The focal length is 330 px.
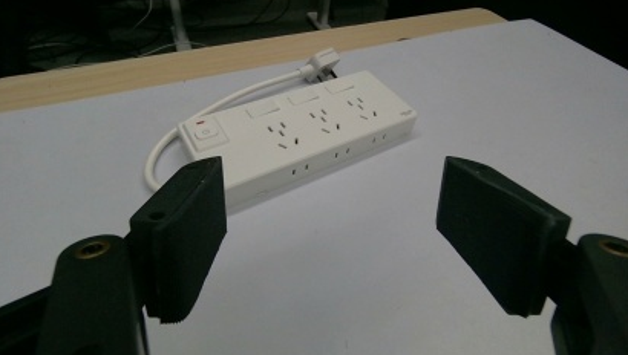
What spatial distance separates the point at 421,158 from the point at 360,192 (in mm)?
79

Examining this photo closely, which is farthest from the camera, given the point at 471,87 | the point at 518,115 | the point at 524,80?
the point at 524,80

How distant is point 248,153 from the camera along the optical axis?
10.68 inches

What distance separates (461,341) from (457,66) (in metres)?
0.35

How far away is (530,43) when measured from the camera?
0.51 m

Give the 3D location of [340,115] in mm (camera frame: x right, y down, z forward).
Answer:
(25, -58, 313)

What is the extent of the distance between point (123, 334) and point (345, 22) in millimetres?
1952

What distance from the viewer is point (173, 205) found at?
76 millimetres

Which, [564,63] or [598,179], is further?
[564,63]

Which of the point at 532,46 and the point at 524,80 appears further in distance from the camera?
the point at 532,46

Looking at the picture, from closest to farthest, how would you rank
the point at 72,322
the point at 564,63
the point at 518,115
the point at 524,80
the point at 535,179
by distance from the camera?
1. the point at 72,322
2. the point at 535,179
3. the point at 518,115
4. the point at 524,80
5. the point at 564,63

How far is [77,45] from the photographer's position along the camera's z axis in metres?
1.47

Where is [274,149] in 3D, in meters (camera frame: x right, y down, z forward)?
(-0.033, -0.024, 0.277)

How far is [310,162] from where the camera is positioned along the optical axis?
0.925 feet

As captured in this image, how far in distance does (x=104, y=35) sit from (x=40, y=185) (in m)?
1.64

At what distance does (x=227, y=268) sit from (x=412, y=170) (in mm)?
183

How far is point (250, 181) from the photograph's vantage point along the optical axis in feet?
0.84

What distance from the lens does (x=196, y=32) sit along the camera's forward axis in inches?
63.72

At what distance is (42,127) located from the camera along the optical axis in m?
0.30

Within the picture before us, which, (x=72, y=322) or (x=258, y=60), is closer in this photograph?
(x=72, y=322)

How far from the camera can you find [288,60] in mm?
447

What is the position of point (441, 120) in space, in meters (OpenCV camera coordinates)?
(0.139, -0.062, 0.362)

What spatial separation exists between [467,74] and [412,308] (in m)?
0.33
